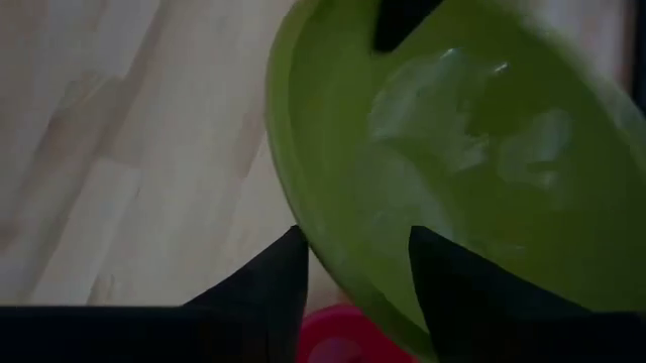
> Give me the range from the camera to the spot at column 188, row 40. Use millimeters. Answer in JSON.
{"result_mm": 323}
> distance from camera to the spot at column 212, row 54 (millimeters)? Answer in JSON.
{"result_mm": 322}
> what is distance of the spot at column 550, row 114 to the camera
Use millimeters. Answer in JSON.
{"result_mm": 174}
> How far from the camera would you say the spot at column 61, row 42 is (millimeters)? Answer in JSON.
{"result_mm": 303}
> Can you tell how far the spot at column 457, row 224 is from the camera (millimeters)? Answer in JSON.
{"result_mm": 169}
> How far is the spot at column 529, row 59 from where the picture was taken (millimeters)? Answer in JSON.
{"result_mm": 174}
